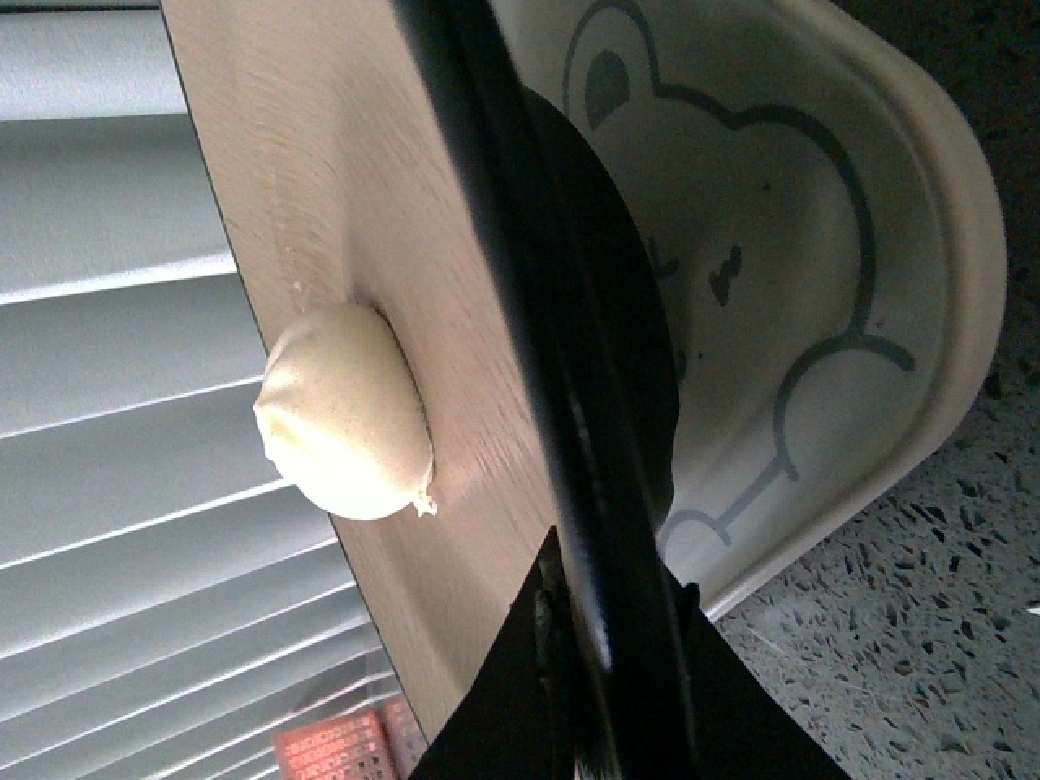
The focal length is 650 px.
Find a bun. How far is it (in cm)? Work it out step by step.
Pixel: (345, 413)
Edges: (314, 310), (367, 521)
Size in the image = √((367 − 314)² + (521 − 310)²) = 218 px
Actual size ≈ 5.9 cm
Distance = focal length × actual size ÷ size in the image = 650 × 5.9 ÷ 218 = 17.6 cm
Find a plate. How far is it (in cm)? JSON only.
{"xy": [764, 244], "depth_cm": 9.7}
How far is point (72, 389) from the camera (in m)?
0.439
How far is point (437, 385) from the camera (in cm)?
16.4
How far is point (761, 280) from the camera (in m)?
0.099
